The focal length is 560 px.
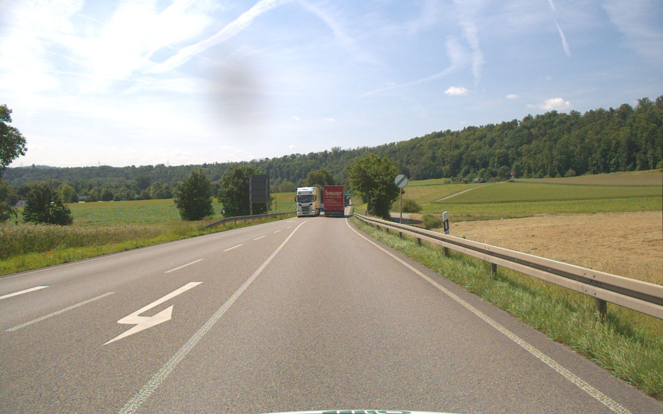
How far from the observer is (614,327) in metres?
6.24

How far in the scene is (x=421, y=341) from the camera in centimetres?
606

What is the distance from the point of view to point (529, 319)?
7.35 metres

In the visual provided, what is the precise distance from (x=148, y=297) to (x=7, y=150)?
180ft

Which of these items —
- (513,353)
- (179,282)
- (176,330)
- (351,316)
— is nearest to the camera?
(513,353)

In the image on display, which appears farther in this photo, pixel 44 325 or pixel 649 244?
pixel 649 244

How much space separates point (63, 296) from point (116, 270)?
4209 millimetres

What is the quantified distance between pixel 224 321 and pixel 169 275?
5.33m

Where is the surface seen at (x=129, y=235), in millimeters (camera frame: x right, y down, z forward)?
(-9621, 1408, 25814)

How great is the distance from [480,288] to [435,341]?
3.72 m

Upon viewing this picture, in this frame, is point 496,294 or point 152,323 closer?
point 152,323

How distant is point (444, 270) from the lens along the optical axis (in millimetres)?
12295

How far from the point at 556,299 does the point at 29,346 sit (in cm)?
660

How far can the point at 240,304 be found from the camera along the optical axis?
8.61 meters

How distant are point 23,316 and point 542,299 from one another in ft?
23.8

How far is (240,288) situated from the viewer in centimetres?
1018

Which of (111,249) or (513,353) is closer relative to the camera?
(513,353)

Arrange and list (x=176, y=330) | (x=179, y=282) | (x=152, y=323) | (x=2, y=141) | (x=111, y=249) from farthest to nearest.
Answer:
(x=2, y=141) → (x=111, y=249) → (x=179, y=282) → (x=152, y=323) → (x=176, y=330)

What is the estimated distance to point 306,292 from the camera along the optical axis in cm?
968

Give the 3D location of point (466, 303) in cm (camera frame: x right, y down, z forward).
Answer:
(201, 148, 866)

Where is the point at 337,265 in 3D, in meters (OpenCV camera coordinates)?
(0.01, 1.48, 14.08)

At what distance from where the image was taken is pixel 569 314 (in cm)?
707

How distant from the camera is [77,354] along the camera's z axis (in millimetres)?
5700
